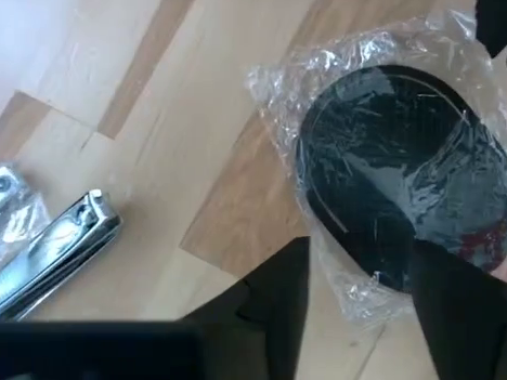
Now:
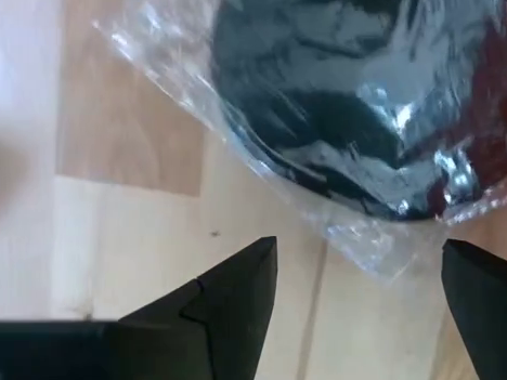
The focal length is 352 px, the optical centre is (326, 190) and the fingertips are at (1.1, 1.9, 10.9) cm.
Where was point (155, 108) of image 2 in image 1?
[274, 224]
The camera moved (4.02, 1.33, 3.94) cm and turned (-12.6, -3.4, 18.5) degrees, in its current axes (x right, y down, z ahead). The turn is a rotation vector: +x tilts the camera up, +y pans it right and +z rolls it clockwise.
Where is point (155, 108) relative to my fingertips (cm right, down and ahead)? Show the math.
In image 1: (274, 224)
Lens distortion: small
Without the rotation = (274, 224) rotated by (12.6, 3.4, -18.5) degrees = (296, 159)
Parallax in x = 296 - 155 = 141 px
Pixels from centre = 296 - 326 = -30 px
Depth = (focal length · move right - pixels from centre · move ahead) / parallax = (352 · 4.02 - (-30) · 3.94) / 141 = (1415.04 - (-118.2)) / 141 = 1533.24 / 141 = 10.9 cm
Right of the camera = (x - centre x) · depth / focal length = (155 - 326) · 10.9 / 352 = -5.3 cm
Down from the camera = (y - centre y) · depth / focal length = (108 - 190) · 10.9 / 352 = -2.5 cm
From the fingertips = (right, down, depth) - fingertips = (-5.3, -2.5, 10.9) - (1.1, 1.9, 10.9) = (-6.4, -4.4, 0.0) cm
Between the fingers? no
